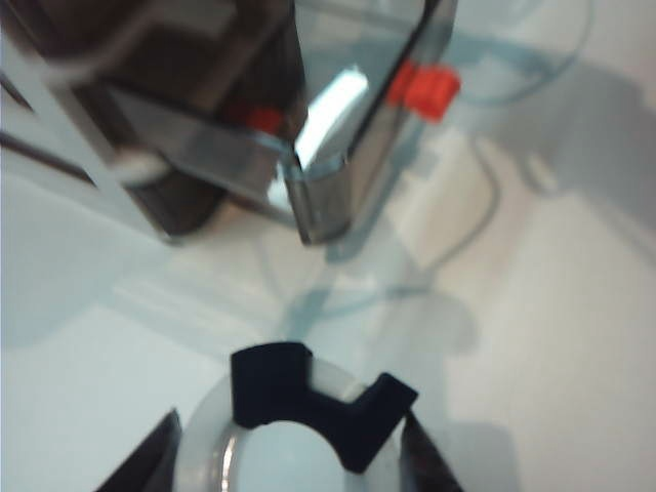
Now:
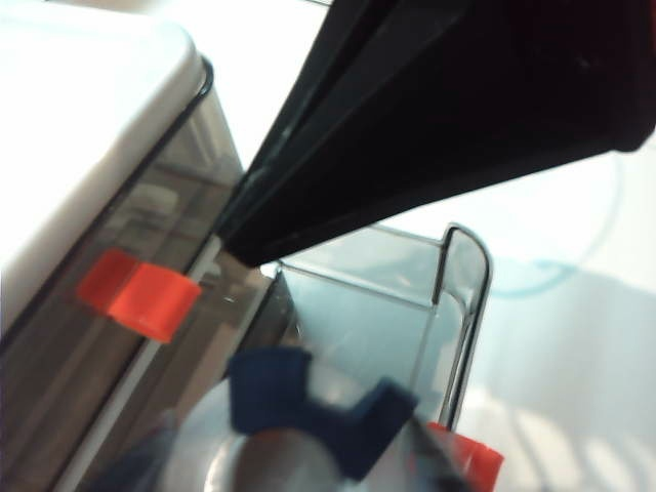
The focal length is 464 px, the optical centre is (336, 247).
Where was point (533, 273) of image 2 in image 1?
[519, 76]
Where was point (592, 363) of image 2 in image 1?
[558, 139]
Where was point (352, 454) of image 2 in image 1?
moved
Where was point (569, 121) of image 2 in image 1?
out of view
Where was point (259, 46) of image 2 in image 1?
out of view
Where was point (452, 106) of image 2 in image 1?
out of view
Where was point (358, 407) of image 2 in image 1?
moved
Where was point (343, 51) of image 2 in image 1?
out of view
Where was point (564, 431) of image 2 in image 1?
[524, 182]
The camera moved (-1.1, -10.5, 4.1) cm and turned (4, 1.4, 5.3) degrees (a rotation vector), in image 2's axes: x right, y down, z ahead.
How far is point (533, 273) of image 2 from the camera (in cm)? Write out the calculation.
Match in image 1: (519, 76)
Lens distortion: small
With the camera's turn undone = (519, 76) rotated by (-4, -1.4, -5.3) degrees = (487, 98)
Parallax in y = 98 - 273 = -175 px
Pixels from centre = 98 - 247 = -149 px
Depth = (focal length * move down - pixels from centre * move ahead) / parallax = (464 * (-10.5) - (-149) * 4.1) / (-175) = (-4872 - (-610.9)) / (-175) = -4261.1 / (-175) = 24.3 cm
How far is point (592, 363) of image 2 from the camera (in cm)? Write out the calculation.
Match in image 1: (558, 139)
Lens distortion: small
With the camera's turn undone = (558, 139) rotated by (-4, -1.4, -5.3) degrees = (532, 155)
Parallax in y = 155 - 363 = -208 px
Pixels from centre = 155 - 247 = -92 px
Depth = (focal length * move down - pixels from centre * move ahead) / parallax = (464 * (-10.5) - (-92) * 4.1) / (-208) = (-4872 - (-377.2)) / (-208) = -4494.8 / (-208) = 21.6 cm
